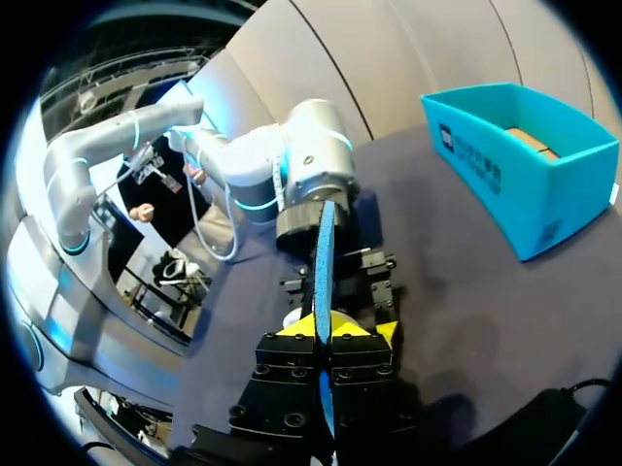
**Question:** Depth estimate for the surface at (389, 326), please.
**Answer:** around 0.177m

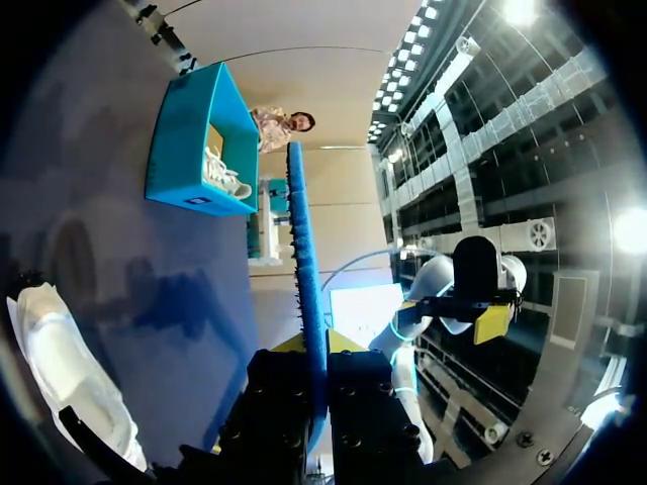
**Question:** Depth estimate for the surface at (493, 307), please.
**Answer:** around 0.138m

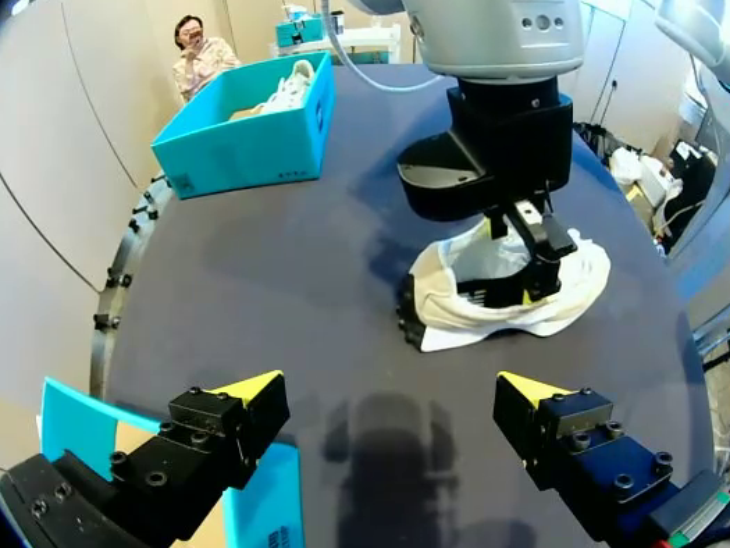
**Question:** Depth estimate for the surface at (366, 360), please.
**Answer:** around 0.316m

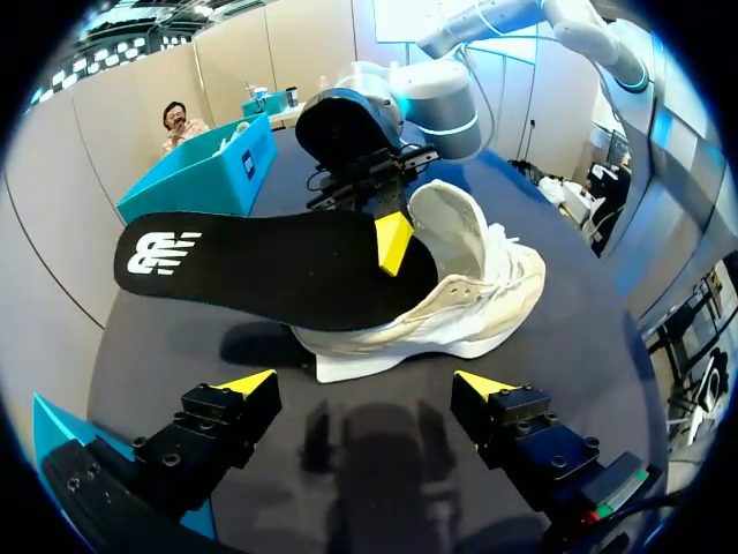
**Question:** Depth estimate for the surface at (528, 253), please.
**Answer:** around 0.227m

